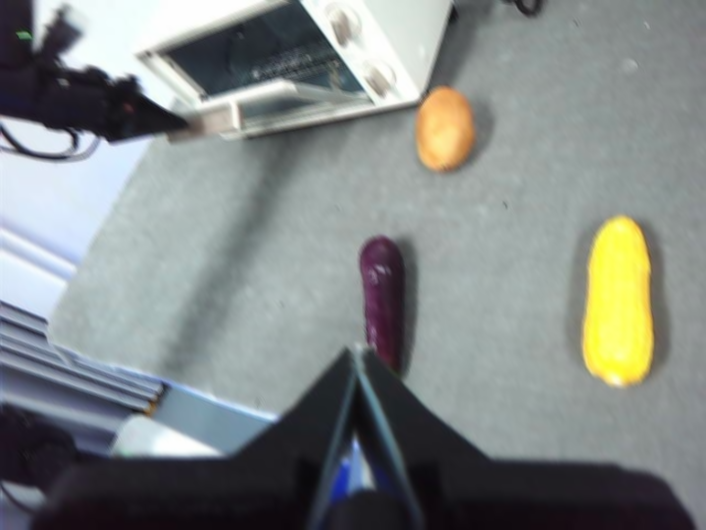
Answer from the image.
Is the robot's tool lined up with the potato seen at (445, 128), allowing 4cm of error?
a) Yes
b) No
b
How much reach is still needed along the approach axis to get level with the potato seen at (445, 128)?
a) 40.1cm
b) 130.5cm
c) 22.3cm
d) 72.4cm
a
